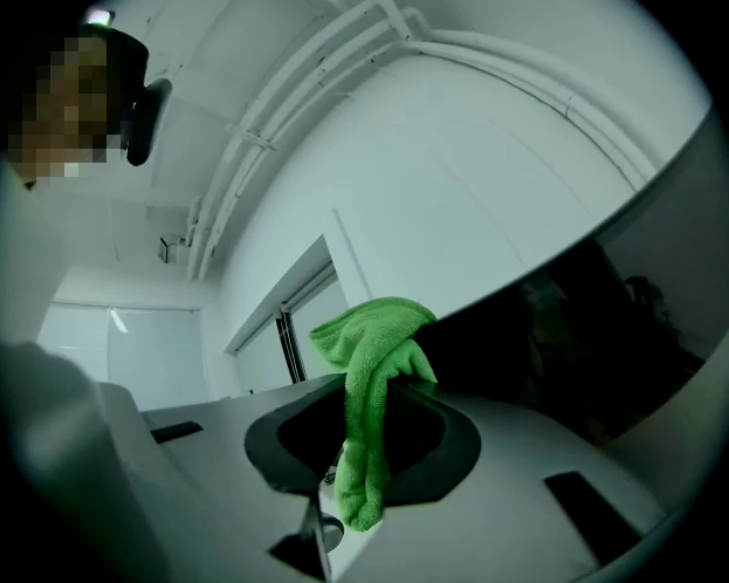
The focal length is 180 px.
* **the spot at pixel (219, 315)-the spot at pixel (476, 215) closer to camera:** The spot at pixel (476, 215)
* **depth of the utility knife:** No utility knife visible
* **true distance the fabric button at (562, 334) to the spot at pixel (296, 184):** Not in this picture
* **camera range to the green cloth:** 8.8cm
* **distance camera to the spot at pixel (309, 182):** 95.2cm
